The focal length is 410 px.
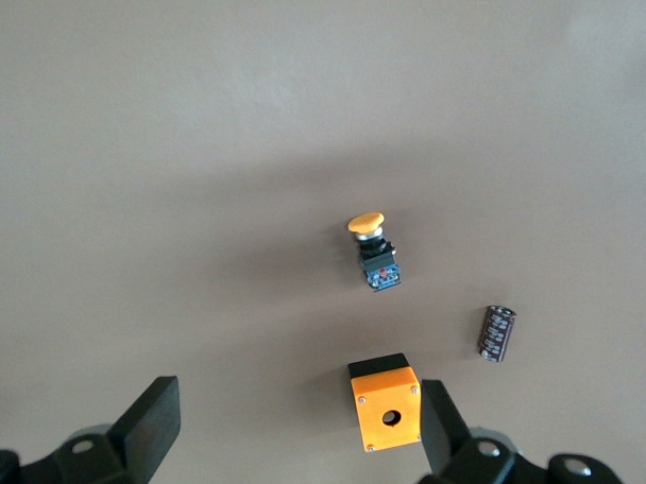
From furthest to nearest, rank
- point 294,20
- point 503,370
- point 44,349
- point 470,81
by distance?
point 503,370, point 44,349, point 470,81, point 294,20

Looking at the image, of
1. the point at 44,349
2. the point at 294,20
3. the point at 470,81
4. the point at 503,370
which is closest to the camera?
the point at 294,20

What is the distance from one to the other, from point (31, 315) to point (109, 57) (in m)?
0.29

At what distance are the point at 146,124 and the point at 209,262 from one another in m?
0.15

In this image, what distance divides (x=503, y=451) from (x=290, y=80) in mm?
380

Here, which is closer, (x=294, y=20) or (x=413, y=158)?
(x=294, y=20)

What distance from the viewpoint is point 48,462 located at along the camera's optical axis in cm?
10.6

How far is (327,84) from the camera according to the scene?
41.0cm

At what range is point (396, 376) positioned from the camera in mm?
462

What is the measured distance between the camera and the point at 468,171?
1.461 feet

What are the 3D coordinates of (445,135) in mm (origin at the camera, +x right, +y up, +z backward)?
(131, 114, -433)

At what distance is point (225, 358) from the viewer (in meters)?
0.48

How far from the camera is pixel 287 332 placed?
482mm

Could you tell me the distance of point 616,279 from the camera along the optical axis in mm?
496

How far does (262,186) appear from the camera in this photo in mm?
434

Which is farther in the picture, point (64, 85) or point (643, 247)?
point (643, 247)

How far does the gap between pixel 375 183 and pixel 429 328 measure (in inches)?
7.52

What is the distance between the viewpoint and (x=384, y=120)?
424 millimetres

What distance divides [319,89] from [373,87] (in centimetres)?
5.5

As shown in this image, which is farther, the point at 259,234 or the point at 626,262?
the point at 626,262

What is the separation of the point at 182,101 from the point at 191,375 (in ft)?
1.01

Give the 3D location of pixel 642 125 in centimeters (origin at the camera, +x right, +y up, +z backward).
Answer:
(35.5, 13.0, -44.5)

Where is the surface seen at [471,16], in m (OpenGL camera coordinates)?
(0.148, 0.225, -0.402)
